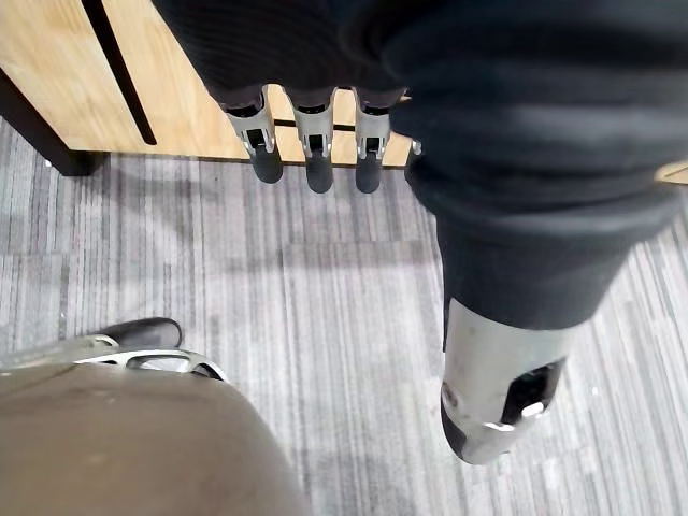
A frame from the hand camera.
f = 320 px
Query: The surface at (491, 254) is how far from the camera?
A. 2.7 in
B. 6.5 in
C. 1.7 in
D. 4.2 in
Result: A.
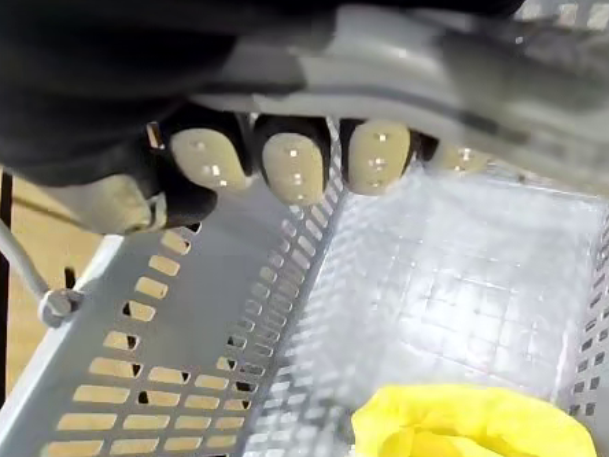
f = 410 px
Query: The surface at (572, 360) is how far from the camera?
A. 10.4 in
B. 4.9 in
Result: A.
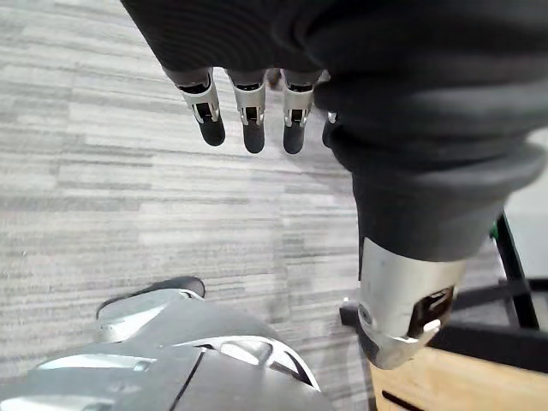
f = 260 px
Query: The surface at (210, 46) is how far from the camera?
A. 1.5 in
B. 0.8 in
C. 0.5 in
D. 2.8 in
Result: D.
